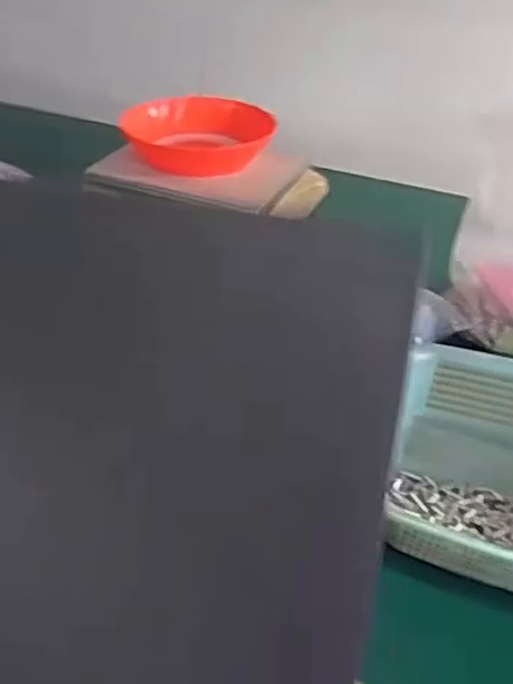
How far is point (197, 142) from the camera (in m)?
0.971
